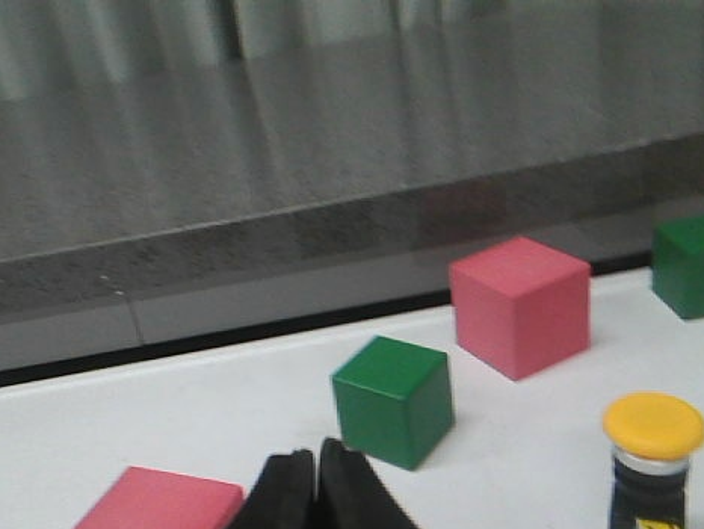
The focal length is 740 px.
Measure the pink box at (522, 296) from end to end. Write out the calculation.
Physical size ~ 9.0 cm
Endpoints: (515, 238), (532, 373)
Size in the image = sqrt((532 - 515)**2 + (373 - 238)**2) = 136 px
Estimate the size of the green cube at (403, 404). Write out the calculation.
Physical size ~ 7.3 cm
Endpoints: (333, 385), (454, 418)
Size in the image = sqrt((454 - 333)**2 + (418 - 385)**2) = 125 px
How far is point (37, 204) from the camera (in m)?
0.588
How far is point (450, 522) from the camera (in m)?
0.367
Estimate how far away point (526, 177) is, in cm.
50.0
